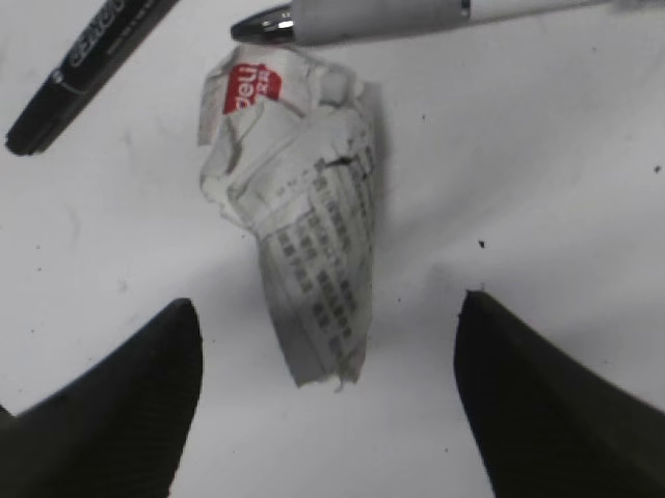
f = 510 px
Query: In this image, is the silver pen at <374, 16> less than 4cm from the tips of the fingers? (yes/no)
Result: no
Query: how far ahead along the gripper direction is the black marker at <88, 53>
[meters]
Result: 0.032
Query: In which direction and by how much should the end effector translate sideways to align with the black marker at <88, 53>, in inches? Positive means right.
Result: -2.3
